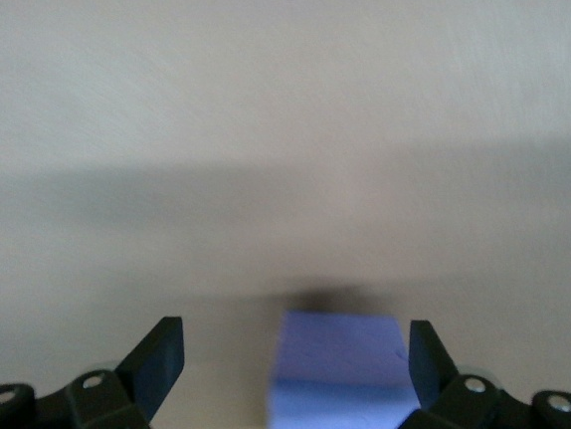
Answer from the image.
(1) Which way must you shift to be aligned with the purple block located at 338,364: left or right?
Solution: right
